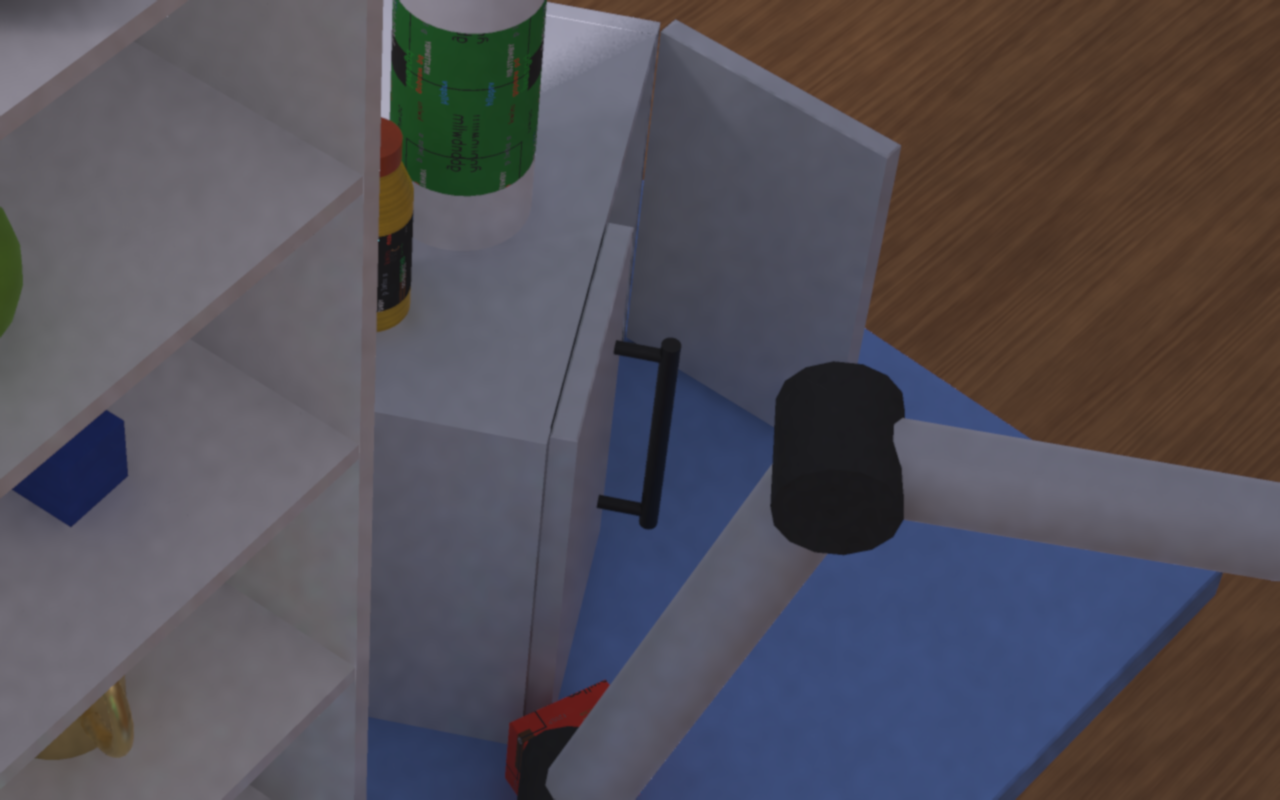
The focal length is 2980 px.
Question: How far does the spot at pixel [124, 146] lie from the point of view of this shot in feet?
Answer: Approximately 4.0 ft.

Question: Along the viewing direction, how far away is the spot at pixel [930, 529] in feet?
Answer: Approximately 5.9 ft.

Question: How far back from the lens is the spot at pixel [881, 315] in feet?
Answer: Approximately 10.3 ft.

